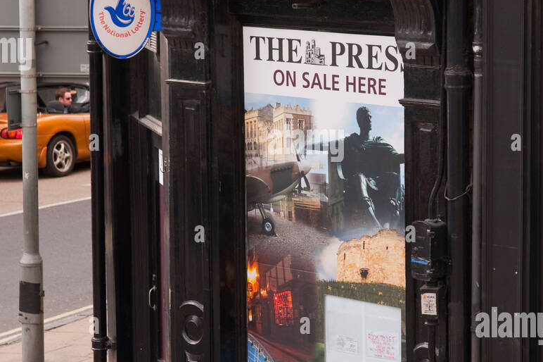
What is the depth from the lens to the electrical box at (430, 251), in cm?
601.6
